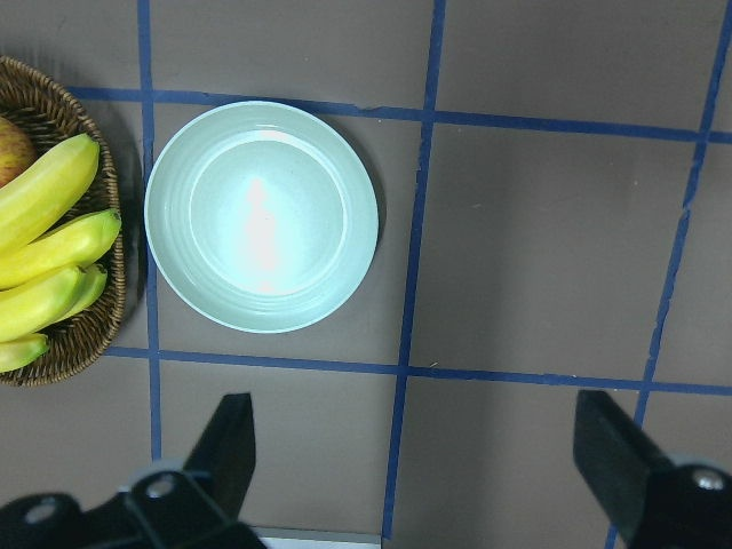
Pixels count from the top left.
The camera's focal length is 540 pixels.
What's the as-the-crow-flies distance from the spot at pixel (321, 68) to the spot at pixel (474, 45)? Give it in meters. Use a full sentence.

The actual distance between the spot at pixel (321, 68) and the spot at pixel (474, 45) is close to 0.127 m.

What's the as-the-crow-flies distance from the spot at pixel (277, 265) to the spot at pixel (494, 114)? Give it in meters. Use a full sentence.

The actual distance between the spot at pixel (277, 265) and the spot at pixel (494, 114) is close to 0.230 m.

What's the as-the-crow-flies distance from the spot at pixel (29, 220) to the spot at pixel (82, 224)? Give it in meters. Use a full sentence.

The actual distance between the spot at pixel (29, 220) and the spot at pixel (82, 224) is close to 0.036 m.

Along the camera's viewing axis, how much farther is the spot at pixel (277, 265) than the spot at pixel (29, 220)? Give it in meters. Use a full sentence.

Relative to the camera, the spot at pixel (277, 265) is deeper than the spot at pixel (29, 220) by 0.082 m.

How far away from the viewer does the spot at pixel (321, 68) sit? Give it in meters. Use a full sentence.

The distance from the camera to the spot at pixel (321, 68) is 0.445 m.

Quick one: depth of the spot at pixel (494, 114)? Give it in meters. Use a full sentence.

In camera coordinates, the spot at pixel (494, 114) has a depth of 0.455 m.

